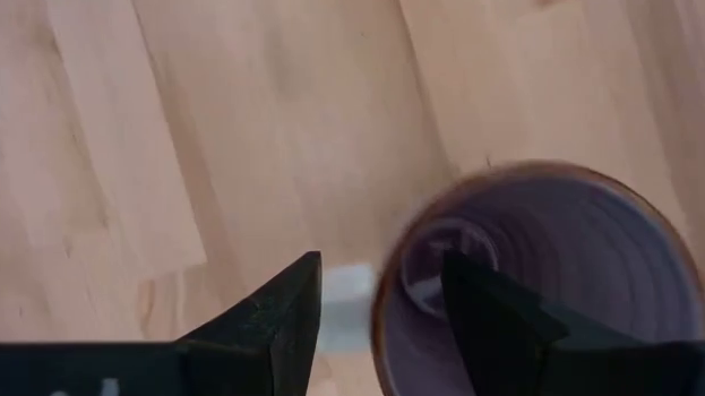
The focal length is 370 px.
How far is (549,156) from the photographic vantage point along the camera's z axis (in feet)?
0.644

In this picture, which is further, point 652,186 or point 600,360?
point 652,186

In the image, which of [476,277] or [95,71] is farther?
[95,71]

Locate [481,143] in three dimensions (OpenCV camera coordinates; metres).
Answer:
(0.069, -0.029, 0.197)

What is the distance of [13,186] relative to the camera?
20.1cm

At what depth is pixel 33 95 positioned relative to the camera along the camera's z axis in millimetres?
202

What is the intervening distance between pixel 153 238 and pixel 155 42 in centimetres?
10.8

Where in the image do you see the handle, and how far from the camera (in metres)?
(345,292), 0.196 metres

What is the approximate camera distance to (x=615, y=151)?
0.642ft

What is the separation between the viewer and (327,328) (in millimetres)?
196

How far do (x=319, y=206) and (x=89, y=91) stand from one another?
14.3 cm

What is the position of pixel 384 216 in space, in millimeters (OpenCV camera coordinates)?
(17, 10, 197)

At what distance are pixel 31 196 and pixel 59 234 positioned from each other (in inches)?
1.05

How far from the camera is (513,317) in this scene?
6.8cm

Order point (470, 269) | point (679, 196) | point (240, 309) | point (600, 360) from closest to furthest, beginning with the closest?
point (600, 360), point (240, 309), point (470, 269), point (679, 196)

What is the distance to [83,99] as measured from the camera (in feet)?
0.660

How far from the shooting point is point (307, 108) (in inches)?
7.84
